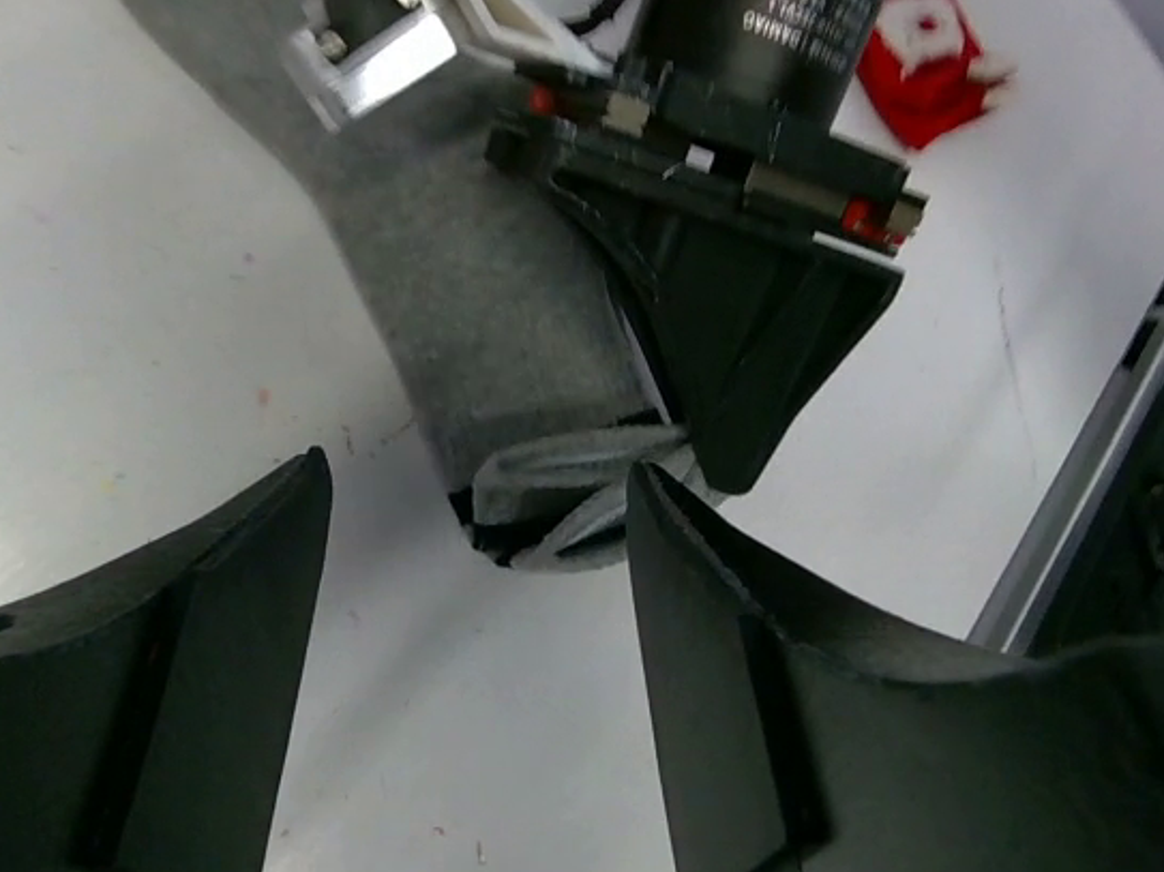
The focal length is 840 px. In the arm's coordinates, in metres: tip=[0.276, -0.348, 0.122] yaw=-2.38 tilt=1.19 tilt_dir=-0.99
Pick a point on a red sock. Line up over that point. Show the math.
Red sock: pixel (929, 78)
Going straight down, the gripper lands at: (345, 528)
Offset right in the picture ~ 0.241 m
Offset up in the picture ~ 0.204 m
Picture right, in the arm's axes = (cos(yaw), sin(yaw)) = (cos(-2.38), sin(-2.38)) = (-0.724, -0.690)
Picture up, in the arm's axes = (-sin(yaw), cos(yaw)) = (0.690, -0.724)
Move = offset right * picture right + offset up * picture up = 0.241 * (-0.724, -0.690) + 0.204 * (0.690, -0.724) = (-0.034, -0.314) m
Goal = tip + move = (0.276, -0.348) + (-0.034, -0.314) = (0.242, -0.662) m
Length of the move = sqrt((-0.034)**2 + (-0.314)**2) = 0.316 m
Lined up before the move (within 0.02 m)? 0.316 >= 0.02, so no
